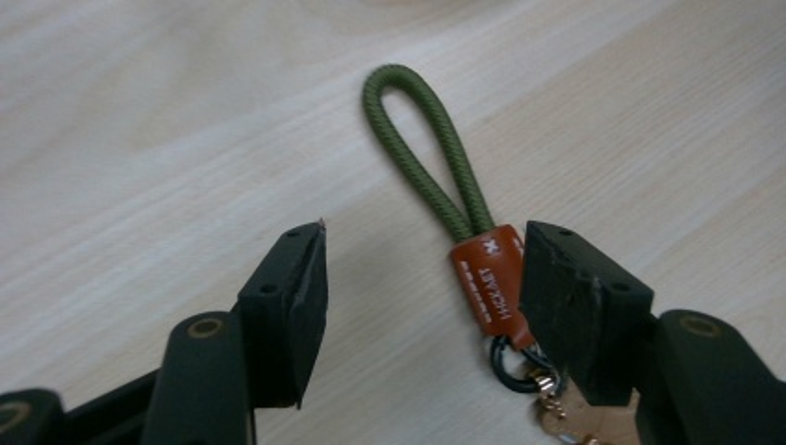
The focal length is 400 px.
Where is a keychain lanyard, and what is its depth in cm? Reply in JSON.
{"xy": [486, 253], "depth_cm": 13.3}
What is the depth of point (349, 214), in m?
0.138
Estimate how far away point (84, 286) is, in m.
0.123
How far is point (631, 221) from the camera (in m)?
0.155
